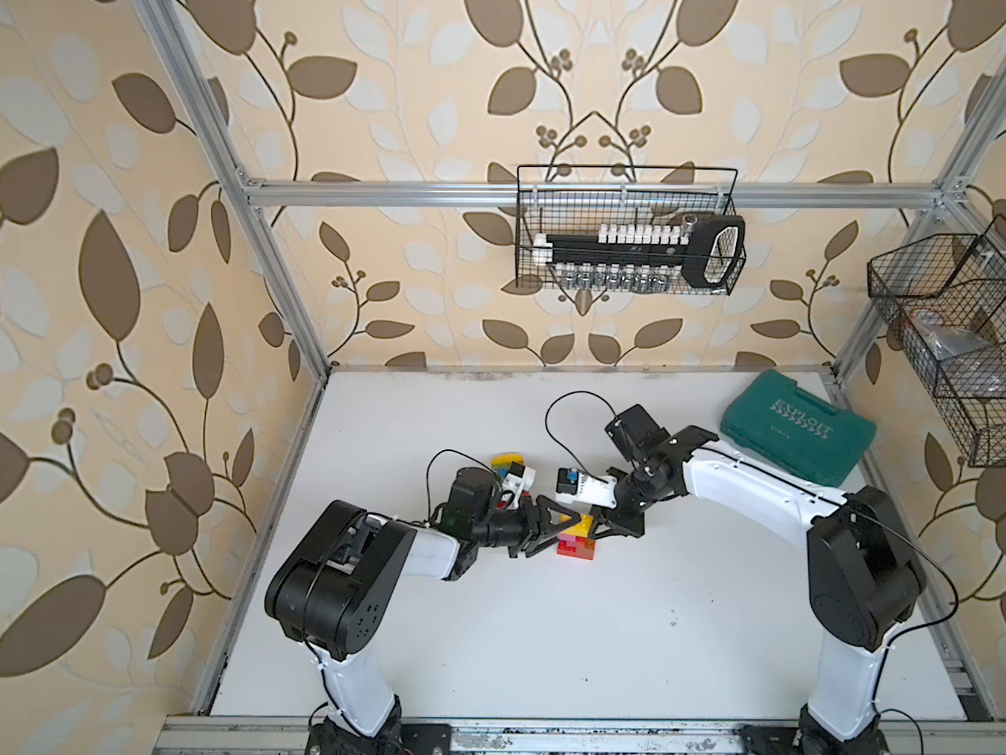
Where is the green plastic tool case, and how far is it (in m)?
(771, 417), 1.084 m
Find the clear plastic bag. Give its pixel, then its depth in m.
(941, 340), 0.739 m
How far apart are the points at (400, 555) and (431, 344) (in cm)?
75.6
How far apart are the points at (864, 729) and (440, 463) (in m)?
0.644
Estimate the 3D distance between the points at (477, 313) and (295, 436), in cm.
47.7
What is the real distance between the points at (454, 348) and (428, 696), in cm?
70.2
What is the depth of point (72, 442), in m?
0.630
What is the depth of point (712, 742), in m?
0.770
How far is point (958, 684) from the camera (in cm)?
83.1
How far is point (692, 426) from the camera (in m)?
0.706
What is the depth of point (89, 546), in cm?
65.6
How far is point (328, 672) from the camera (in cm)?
54.9
